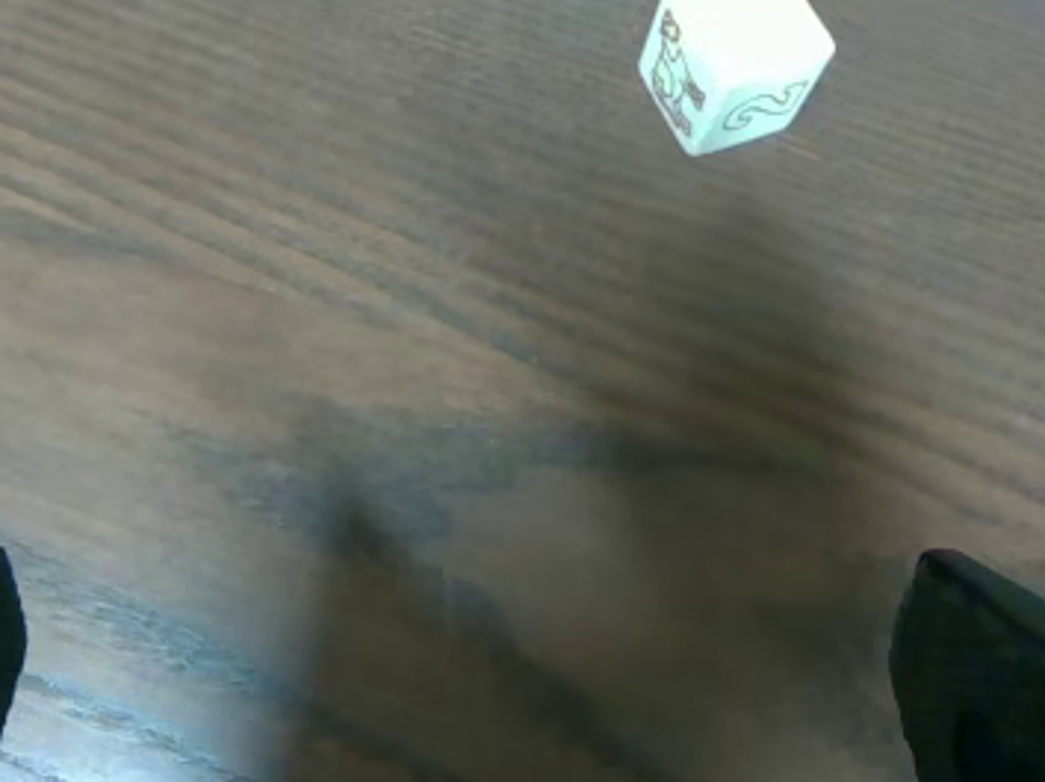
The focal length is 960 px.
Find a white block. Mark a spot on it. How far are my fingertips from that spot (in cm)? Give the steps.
Where the fingertips would meet: pixel (440, 600), depth ~ 9.5 cm
White block: pixel (742, 48), depth ~ 20.8 cm
Forward = object depth - fingertip depth = 20.8 - 9.5 = 11.3 cm
Right of the fingertips ~ 6.4 cm
Down from the fingertips ~ -8.0 cm
Straight-line distance = sqrt(forward**2 + right**2 + down**2) = sqrt(11.3**2 + 6.4**2 + (-8.0)**2) = 15.3 cm
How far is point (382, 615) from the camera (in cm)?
18.1
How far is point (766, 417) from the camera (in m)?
0.203
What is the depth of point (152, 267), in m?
0.210
